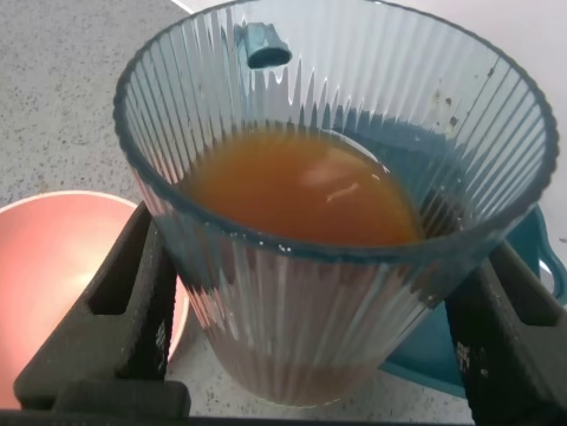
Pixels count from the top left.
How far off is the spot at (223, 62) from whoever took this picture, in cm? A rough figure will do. 12 cm
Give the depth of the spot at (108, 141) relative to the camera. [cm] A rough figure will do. 37 cm
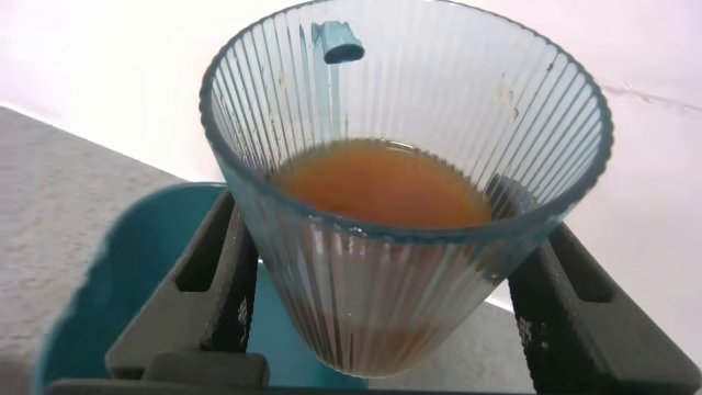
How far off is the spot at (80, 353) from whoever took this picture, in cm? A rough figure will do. 24 cm
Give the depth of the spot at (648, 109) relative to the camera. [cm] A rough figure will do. 23 cm
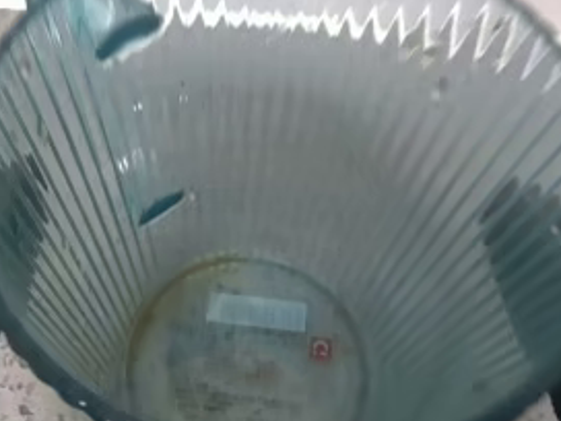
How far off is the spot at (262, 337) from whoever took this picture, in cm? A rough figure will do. 18 cm
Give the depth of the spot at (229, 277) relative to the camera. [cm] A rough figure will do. 18 cm
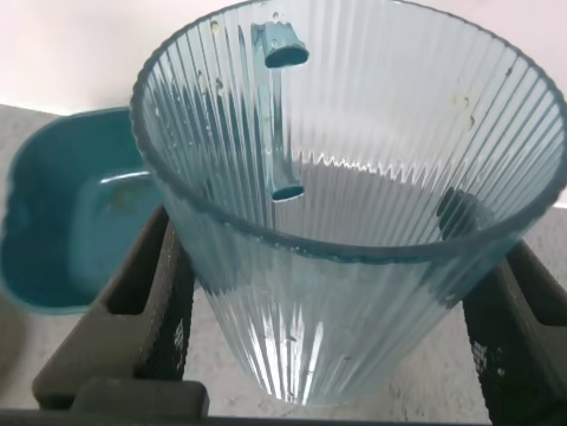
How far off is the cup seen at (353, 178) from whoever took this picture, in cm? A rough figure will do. 15 cm
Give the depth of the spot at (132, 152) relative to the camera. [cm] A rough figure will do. 44 cm
